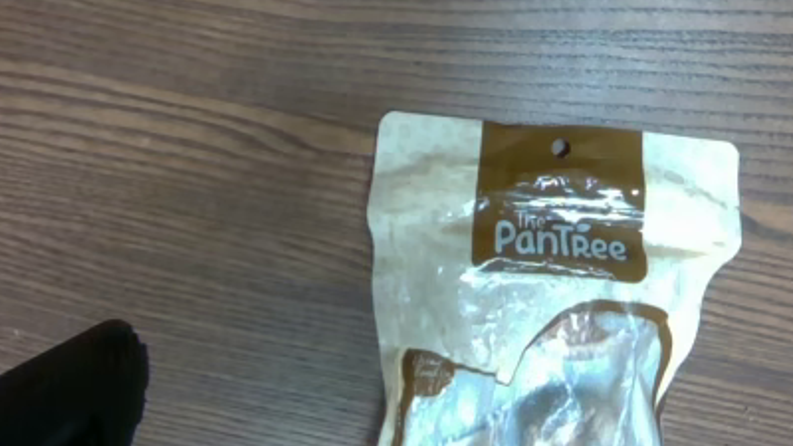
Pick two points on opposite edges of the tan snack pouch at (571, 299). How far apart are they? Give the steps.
True span ≈ 13.9 cm
Edges: (375, 299), (700, 299)
Apparent span = 700 - 375 = 325 px
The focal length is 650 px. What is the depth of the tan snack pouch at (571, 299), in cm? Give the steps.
Depth = focal length · true span / apparent span = 650 · 13.9 / 325 = 27.8 cm
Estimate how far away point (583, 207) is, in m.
0.265
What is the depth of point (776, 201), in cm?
28.2
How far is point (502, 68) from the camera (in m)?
0.276
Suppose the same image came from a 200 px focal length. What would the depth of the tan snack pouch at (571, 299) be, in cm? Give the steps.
Depth = focal length · true span / apparent span = 200 · 13.9 / 325 = 8.6 cm
